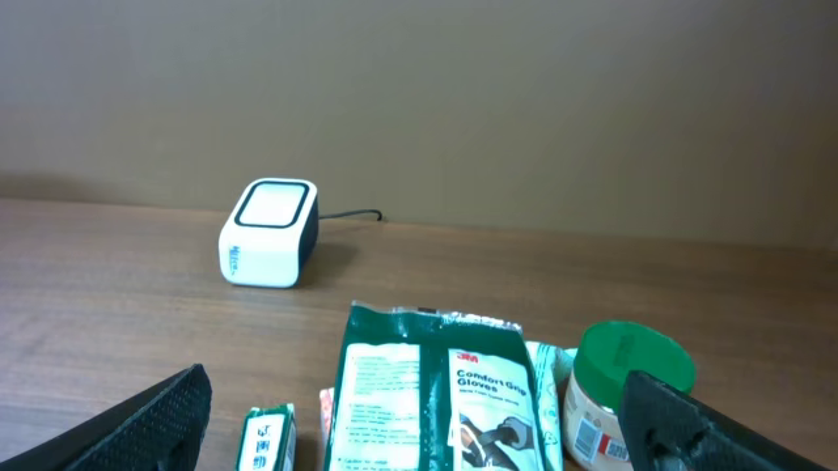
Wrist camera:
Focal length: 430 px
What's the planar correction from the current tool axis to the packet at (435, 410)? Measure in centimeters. 1.2 cm right and 13.3 cm down
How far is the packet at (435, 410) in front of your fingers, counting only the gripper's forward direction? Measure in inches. 4.6 in
